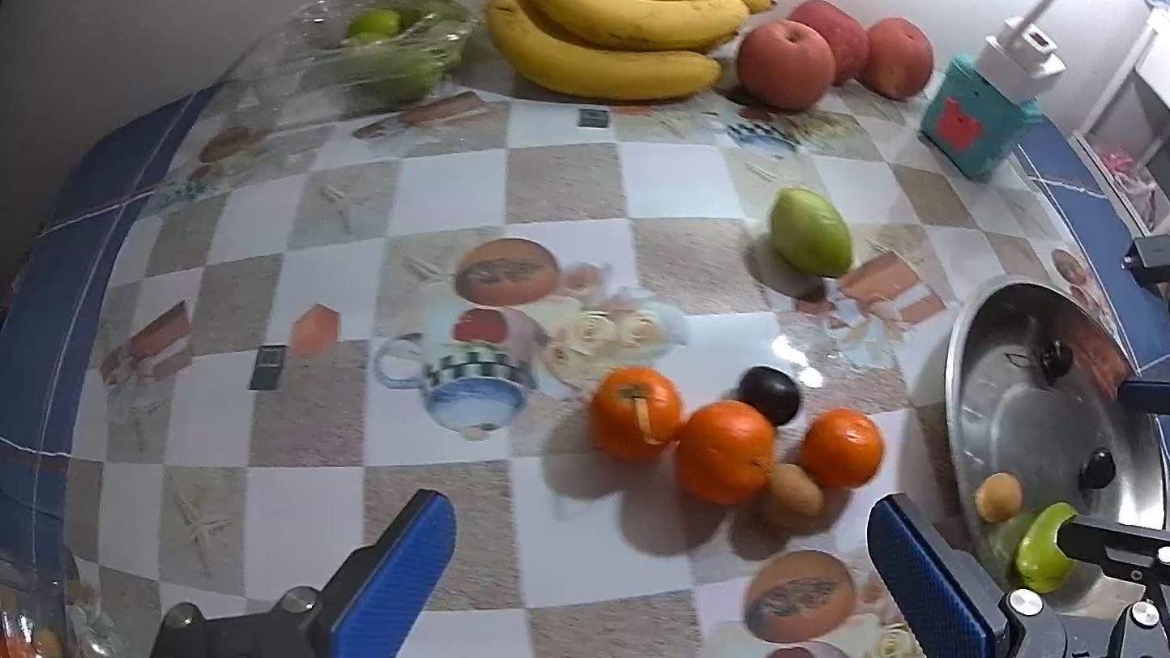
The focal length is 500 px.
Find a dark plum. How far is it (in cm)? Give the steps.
Pixel: (770, 394)
Opposite edges: (742, 375), (798, 412)
Apparent size = √((798 − 742)² + (412 − 375)²) = 67 px
Physical size ≈ 2.9 cm
Depth = focal length × physical size ÷ apparent size = 500 × 2.9 ÷ 67 = 21.6 cm
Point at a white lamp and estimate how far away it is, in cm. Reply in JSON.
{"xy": [1018, 59], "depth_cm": 24.5}
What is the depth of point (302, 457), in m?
0.179
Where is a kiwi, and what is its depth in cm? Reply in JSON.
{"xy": [792, 491], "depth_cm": 18.5}
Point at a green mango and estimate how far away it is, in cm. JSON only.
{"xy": [807, 232], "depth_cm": 24.1}
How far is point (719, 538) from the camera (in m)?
0.195
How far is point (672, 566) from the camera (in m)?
0.187
